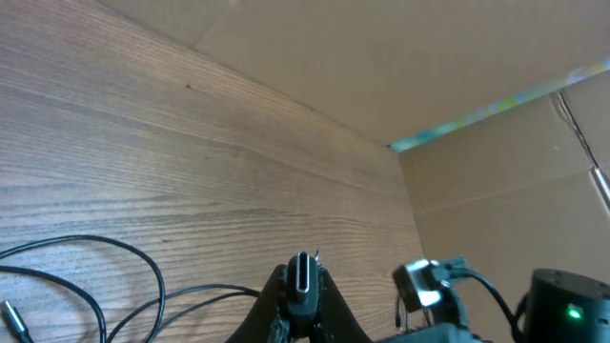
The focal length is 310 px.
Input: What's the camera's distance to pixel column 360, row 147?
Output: About 845 mm.
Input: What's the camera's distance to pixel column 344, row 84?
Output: About 658 mm.
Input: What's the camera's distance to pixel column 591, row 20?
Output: About 580 mm.
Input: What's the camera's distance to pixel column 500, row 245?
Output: About 791 mm.
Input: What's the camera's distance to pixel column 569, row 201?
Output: About 718 mm.
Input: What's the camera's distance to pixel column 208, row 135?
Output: About 468 mm.
